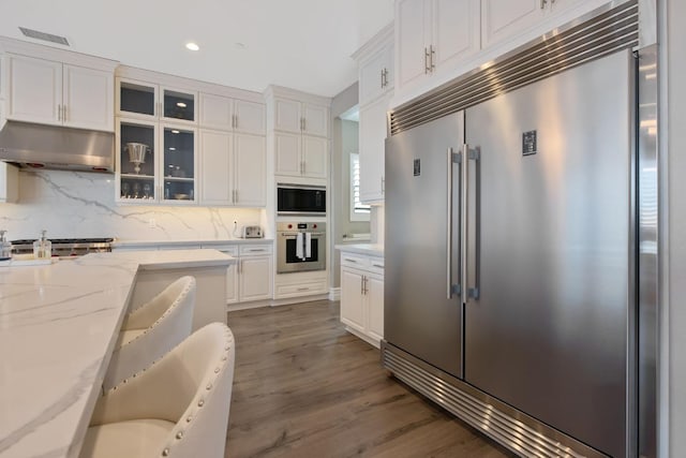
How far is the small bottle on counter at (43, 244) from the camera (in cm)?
197.4
